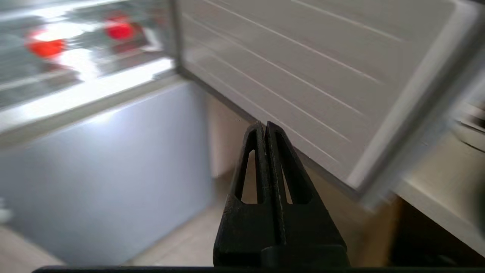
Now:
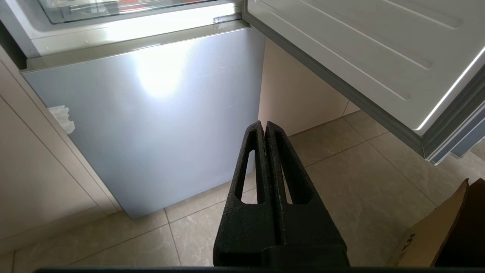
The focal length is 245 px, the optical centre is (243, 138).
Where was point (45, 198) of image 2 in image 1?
out of view
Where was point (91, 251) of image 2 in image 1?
out of view
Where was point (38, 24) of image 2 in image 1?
out of view
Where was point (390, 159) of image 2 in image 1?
hidden
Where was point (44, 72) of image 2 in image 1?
out of view
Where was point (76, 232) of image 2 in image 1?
out of view
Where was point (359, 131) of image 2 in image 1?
hidden
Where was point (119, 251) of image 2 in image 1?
out of view
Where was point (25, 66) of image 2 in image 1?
out of view
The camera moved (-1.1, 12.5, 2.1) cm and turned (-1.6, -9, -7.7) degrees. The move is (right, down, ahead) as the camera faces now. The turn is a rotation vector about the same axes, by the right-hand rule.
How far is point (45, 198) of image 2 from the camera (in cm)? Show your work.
Same point in image 1: out of view, so can't triangulate
Depth ≈ 86.8 cm
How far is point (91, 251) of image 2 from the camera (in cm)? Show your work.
Same point in image 1: out of view, so can't triangulate
Depth ≈ 100.7 cm
